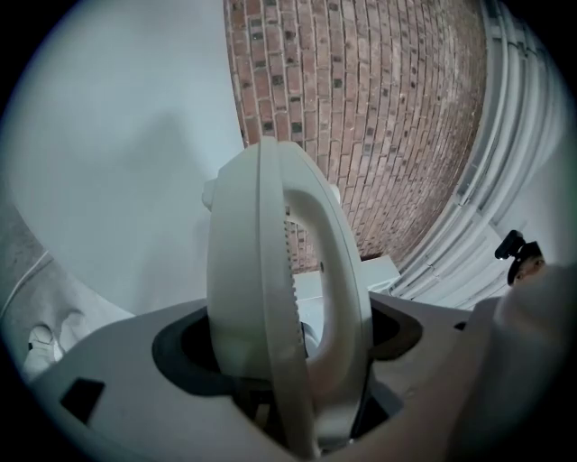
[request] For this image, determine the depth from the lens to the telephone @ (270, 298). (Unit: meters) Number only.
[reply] 0.054
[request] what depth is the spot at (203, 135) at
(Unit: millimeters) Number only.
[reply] 197
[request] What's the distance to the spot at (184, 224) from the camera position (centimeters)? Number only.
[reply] 14.9
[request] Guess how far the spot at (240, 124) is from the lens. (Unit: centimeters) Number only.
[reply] 43.7
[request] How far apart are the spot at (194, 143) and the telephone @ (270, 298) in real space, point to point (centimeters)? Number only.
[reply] 25.2
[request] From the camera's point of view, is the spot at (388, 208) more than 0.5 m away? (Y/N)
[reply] Y.
